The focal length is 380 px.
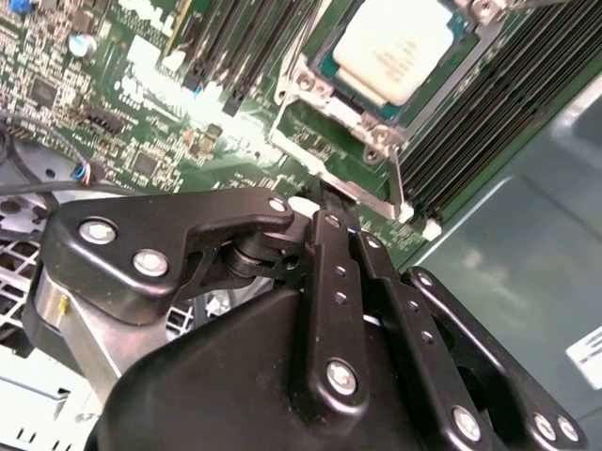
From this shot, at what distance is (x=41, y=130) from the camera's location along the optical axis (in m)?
0.197

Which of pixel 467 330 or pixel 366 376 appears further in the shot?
pixel 467 330

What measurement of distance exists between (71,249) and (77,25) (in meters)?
0.153

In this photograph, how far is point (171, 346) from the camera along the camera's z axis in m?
0.062

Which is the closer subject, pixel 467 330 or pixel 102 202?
pixel 102 202

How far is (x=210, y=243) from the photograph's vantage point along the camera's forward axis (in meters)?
0.095

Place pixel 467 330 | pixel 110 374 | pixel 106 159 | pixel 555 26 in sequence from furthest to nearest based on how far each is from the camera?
1. pixel 106 159
2. pixel 555 26
3. pixel 467 330
4. pixel 110 374

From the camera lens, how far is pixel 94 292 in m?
0.066

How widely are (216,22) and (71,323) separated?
0.478 ft

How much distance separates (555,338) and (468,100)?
115 millimetres

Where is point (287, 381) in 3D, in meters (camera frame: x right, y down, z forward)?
(-0.002, 0.028, 0.065)

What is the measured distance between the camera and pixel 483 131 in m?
0.191

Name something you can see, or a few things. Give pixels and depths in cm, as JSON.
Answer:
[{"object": "cpu", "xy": [400, 52], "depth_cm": 16.7}]

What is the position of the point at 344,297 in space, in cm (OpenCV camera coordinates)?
(1.0, 1.7, 8.5)

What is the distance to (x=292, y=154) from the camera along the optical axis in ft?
0.655

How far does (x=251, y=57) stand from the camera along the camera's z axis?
0.573 ft

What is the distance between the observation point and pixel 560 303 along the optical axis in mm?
140
